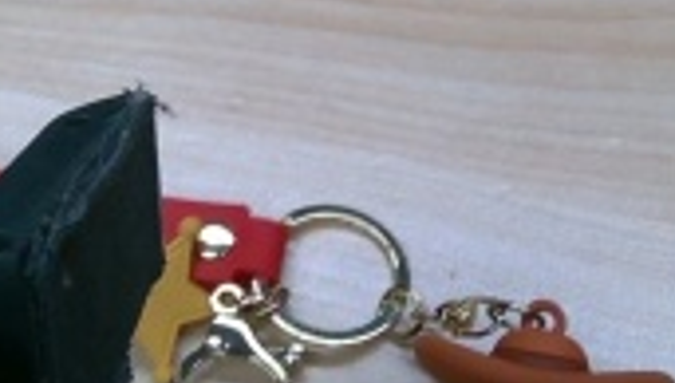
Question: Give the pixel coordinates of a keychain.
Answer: (313, 341)

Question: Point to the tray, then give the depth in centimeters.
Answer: Can't see any tray

